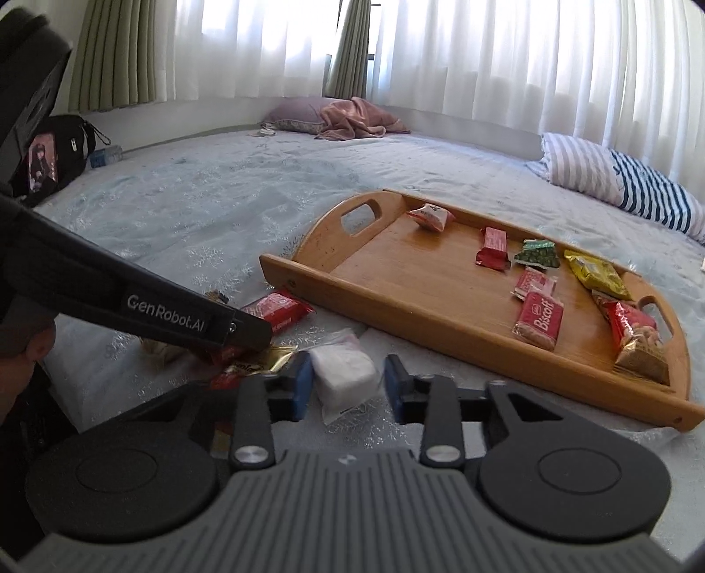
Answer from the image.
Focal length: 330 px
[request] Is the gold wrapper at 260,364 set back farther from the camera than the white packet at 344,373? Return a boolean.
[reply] True
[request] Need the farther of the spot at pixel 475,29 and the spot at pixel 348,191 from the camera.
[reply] The spot at pixel 475,29.
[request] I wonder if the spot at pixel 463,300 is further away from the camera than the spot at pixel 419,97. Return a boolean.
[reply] False
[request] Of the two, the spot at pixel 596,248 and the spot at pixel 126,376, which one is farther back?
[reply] The spot at pixel 596,248.
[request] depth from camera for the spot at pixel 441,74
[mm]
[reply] Roughly 1449 millimetres.
